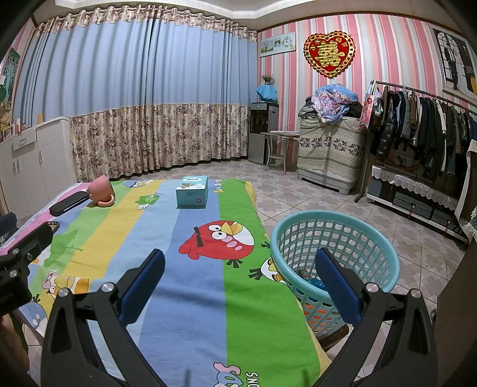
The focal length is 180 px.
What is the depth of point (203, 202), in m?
0.437
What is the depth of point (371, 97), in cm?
128.7
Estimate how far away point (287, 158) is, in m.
2.727
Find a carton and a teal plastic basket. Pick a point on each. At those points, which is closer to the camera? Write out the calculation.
Carton: pixel (191, 192), depth ≈ 42.4 cm
Teal plastic basket: pixel (352, 238), depth ≈ 35.7 cm
Compare the depths: 35.7 < 42.4
Closer to the camera: teal plastic basket
